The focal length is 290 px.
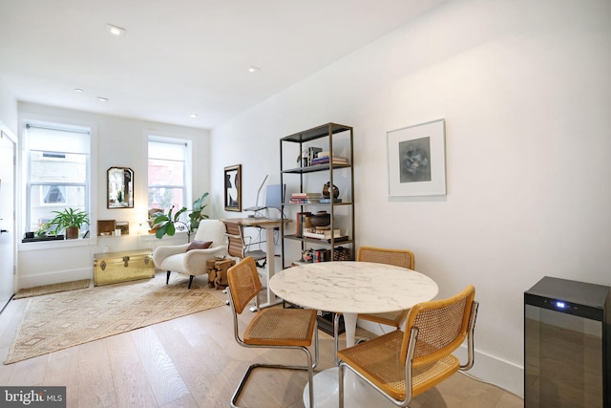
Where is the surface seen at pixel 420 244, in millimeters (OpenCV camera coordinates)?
(923, 322, 2293)

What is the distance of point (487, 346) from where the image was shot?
76.9 inches

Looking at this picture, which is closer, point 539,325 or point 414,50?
point 539,325

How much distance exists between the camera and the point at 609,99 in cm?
148

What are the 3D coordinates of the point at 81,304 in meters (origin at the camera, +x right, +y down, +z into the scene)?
(-2.69, 1.20, 3.43)

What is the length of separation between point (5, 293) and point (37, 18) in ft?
10.1

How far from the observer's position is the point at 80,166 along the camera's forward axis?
4.62m

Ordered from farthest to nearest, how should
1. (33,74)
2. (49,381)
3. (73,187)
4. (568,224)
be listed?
1. (73,187)
2. (33,74)
3. (49,381)
4. (568,224)

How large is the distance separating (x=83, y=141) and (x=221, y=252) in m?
2.91

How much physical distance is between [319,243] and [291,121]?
1664 millimetres

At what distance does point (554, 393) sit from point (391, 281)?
892mm

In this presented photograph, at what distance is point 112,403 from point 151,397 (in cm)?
22

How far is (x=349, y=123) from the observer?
2.83 metres

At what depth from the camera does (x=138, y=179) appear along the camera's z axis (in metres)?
4.94

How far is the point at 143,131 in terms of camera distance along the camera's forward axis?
16.3ft

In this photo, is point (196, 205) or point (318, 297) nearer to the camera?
point (318, 297)

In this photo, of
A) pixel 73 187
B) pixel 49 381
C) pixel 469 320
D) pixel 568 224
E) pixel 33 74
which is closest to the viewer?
pixel 469 320

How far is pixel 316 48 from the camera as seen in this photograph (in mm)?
2717

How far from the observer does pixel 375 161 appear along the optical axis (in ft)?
8.52

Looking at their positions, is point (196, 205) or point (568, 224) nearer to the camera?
point (568, 224)

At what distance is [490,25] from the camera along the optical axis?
74.4 inches

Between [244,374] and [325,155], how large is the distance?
1.91 metres

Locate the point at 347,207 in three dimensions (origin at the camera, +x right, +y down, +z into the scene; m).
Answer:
(0.43, 0.04, 2.87)
